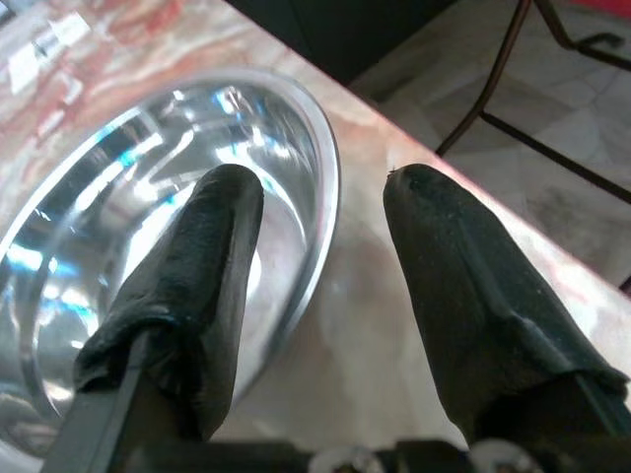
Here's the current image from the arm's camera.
the bowl @ (149, 227)–the spot at pixel (221, 185) distance: 122 mm
the bowl @ (149, 227) depth estimate: 186 mm
the spot at pixel (219, 62) depth value: 272 mm
Euclidean the spot at pixel (20, 135)–the spot at pixel (219, 62): 209 mm
the spot at pixel (20, 135) z distance from camera: 349 mm
the spot at pixel (24, 344) distance from viewpoint: 150 mm
straight-line distance the spot at pixel (175, 15) to the spot at pixel (183, 240): 362 mm
